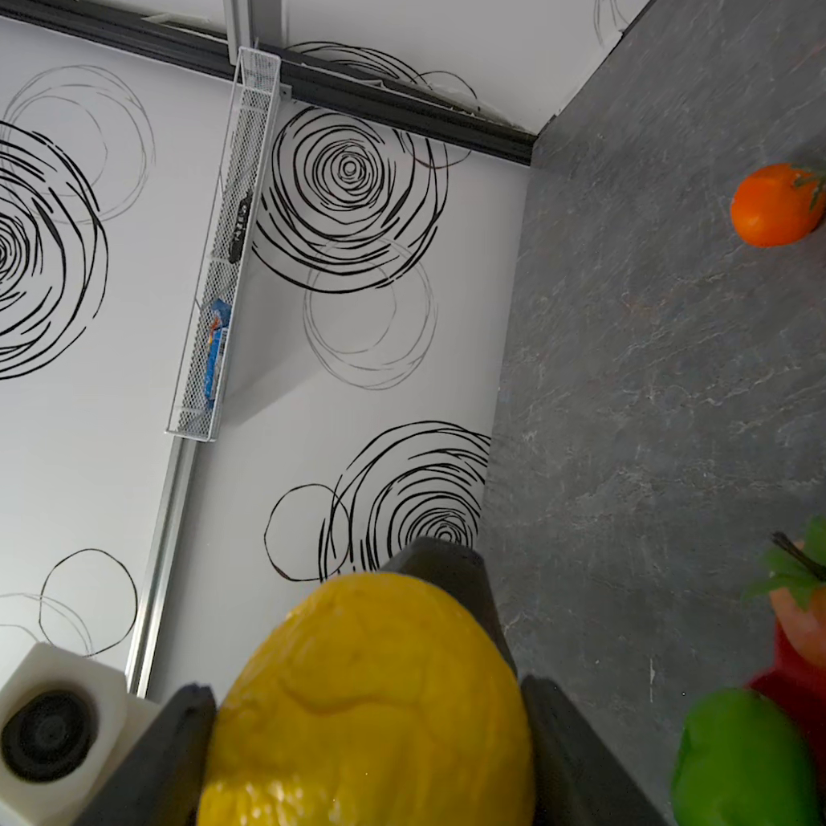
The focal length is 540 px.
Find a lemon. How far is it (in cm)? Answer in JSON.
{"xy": [367, 773], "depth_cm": 7.2}
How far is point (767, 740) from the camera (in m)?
0.20
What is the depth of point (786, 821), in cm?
19.2
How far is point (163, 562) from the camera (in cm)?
67.6
